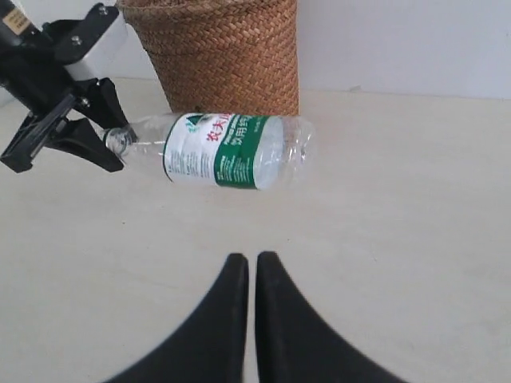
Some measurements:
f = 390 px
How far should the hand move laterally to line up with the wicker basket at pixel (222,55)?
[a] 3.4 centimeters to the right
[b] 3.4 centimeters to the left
[b] 3.4 centimeters to the left

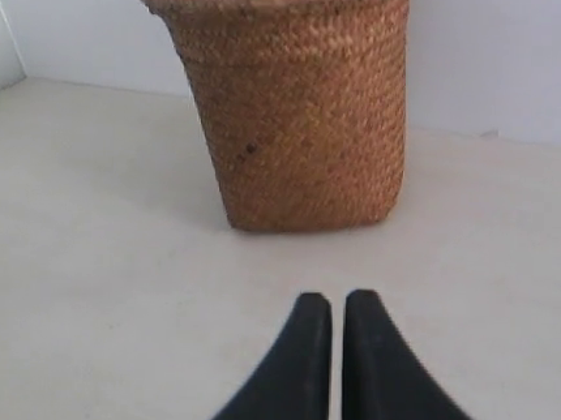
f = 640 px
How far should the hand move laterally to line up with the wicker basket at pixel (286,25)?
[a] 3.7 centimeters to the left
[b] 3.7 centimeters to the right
[a] 3.7 centimeters to the left

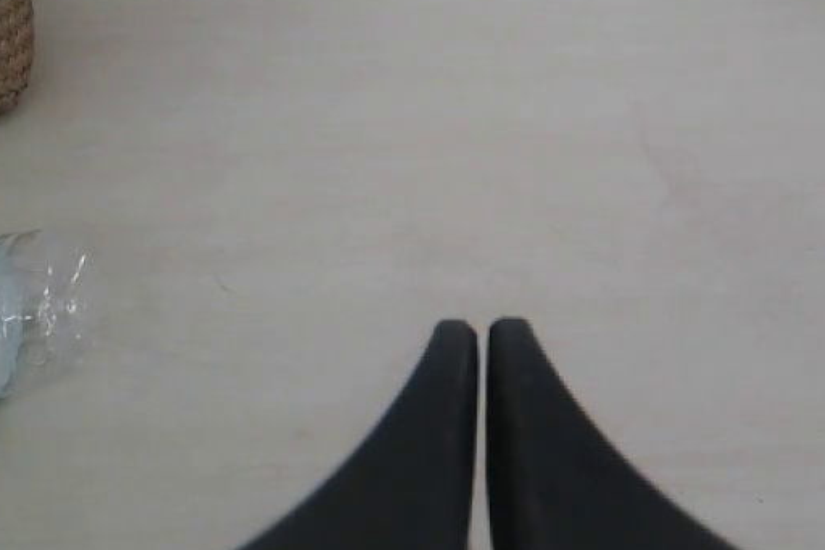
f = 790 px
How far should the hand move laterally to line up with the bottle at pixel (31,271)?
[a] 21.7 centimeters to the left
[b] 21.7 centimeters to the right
[a] 21.7 centimeters to the left

